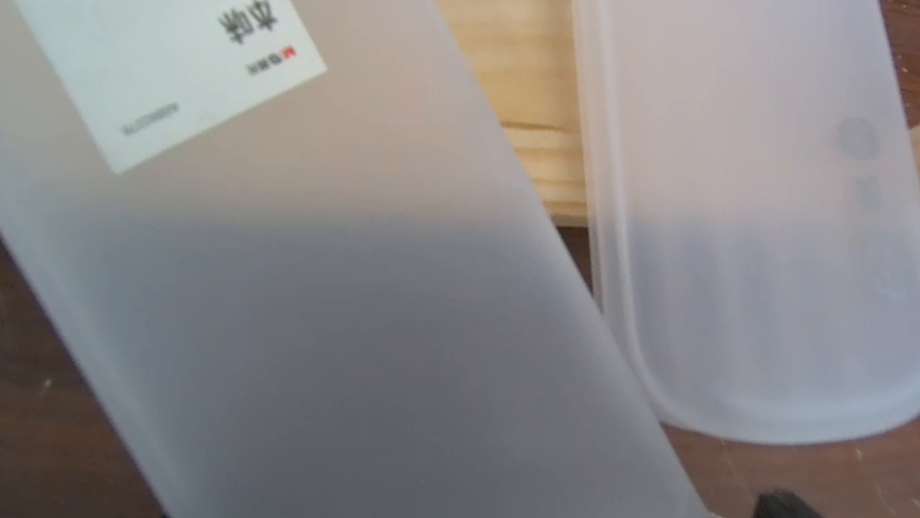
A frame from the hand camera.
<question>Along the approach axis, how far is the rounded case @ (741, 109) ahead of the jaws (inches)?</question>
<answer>about 2.0 in</answer>
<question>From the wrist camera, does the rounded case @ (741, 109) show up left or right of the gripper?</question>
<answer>right</answer>
